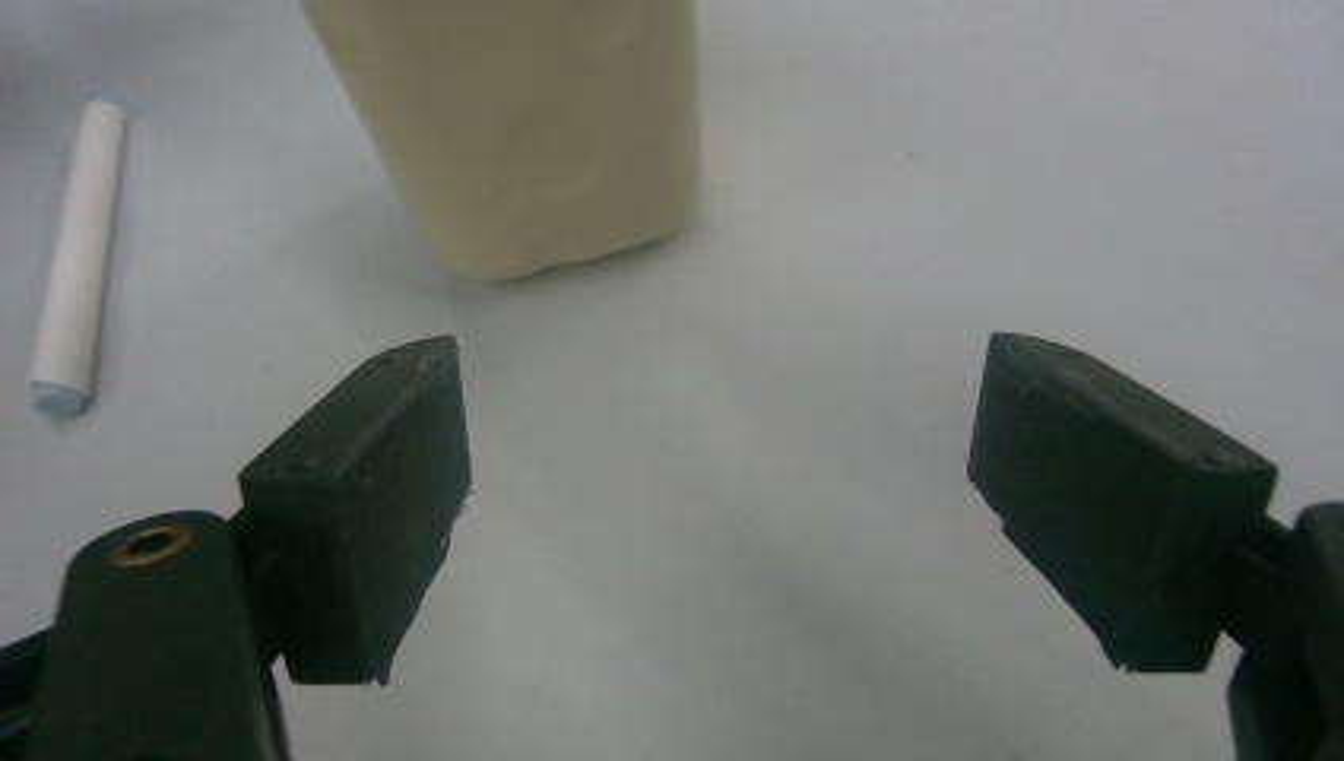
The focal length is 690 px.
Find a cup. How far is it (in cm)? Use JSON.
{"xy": [518, 128], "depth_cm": 15.7}
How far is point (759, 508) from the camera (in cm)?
16.1
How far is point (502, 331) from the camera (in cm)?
19.5
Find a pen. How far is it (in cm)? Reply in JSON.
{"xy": [77, 252], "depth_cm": 21.1}
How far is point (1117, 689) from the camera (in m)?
0.136
